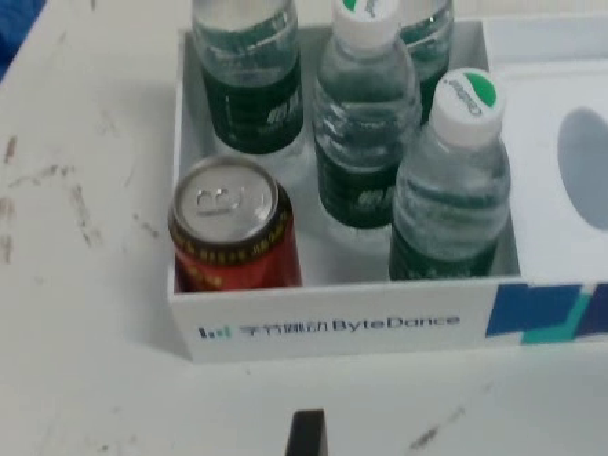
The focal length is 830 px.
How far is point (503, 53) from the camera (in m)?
0.556
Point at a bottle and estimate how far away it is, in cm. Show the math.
Location: (448, 178)
Opposite edges: (399, 172), (509, 178)
Size in pixels = sqrt((509 - 399)^2 + (178 - 172)^2) = 110 px
Real size ≈ 5.3 cm
Depth = focal length * real size / size in pixels = 830 * 5.3 / 110 = 40.0 cm
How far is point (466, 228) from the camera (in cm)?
41.2
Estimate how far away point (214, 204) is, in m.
0.420
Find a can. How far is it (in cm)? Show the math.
Location: (228, 234)
Opposite edges: (224, 156), (239, 290)
Size in pixels = sqrt((239 - 224)^2 + (290 - 156)^2) = 135 px
Real size ≈ 7.0 cm
Depth = focal length * real size / size in pixels = 830 * 7.0 / 135 = 43.0 cm
